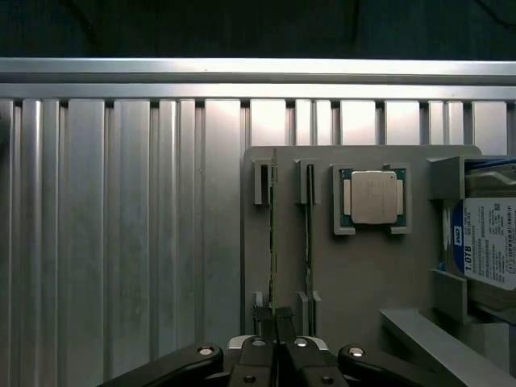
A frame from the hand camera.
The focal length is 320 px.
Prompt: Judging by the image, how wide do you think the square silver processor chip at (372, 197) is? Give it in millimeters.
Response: 37 mm.

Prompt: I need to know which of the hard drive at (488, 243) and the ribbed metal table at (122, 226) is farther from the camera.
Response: The ribbed metal table.

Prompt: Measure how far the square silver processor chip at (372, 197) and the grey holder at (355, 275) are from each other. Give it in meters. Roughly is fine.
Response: 0.07 m.

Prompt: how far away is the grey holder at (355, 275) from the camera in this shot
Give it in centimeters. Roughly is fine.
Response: 27 cm.

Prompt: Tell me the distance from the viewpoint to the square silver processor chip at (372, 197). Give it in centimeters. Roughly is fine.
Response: 26 cm.

